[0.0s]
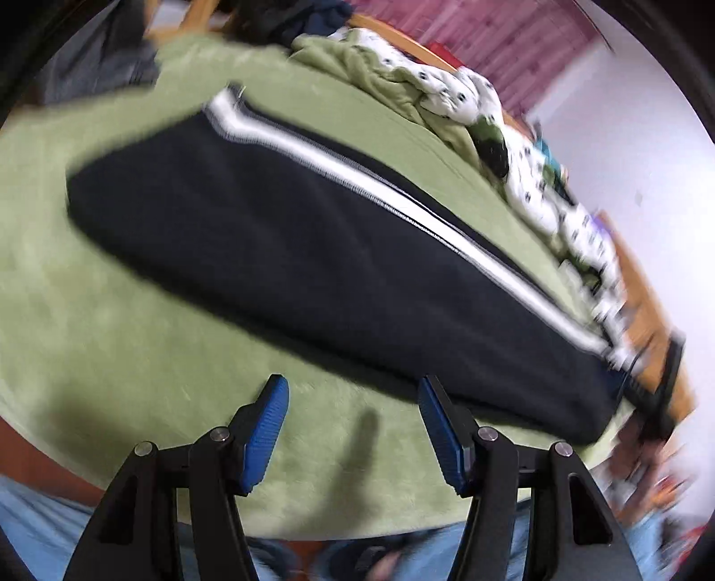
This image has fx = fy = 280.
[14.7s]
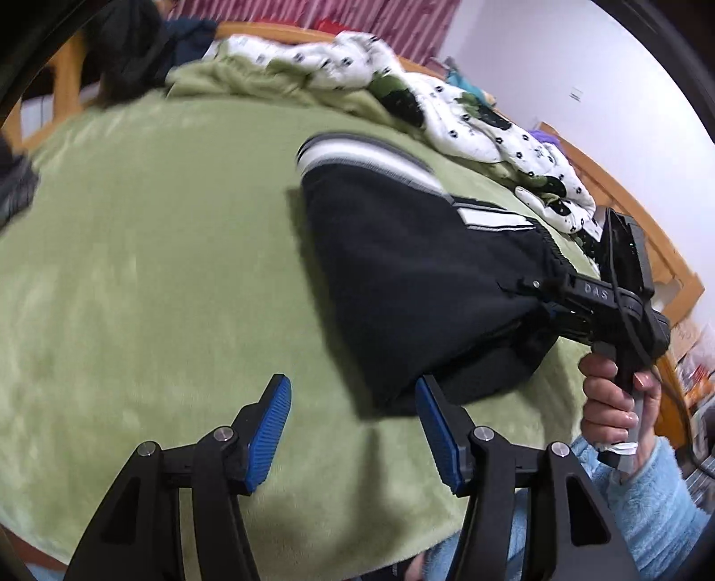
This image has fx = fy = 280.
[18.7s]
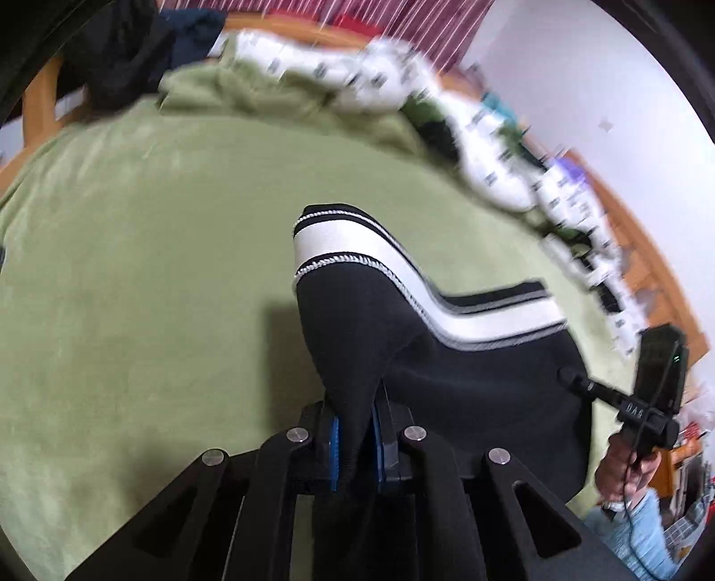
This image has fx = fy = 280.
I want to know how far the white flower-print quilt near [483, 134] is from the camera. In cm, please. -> about 59.7 cm
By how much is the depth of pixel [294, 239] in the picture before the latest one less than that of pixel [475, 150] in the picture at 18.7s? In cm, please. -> 34.1 cm
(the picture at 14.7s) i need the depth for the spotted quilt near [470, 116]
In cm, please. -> about 64.8 cm
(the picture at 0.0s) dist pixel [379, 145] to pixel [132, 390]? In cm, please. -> about 42.0 cm
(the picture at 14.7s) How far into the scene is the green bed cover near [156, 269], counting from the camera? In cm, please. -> about 16.8 cm
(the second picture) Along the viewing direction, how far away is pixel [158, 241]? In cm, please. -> about 18.4 cm
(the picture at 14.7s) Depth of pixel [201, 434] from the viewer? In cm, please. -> about 11.9 cm
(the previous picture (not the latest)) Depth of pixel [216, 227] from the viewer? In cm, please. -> about 21.5 cm
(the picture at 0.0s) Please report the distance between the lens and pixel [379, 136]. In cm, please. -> about 39.4 cm
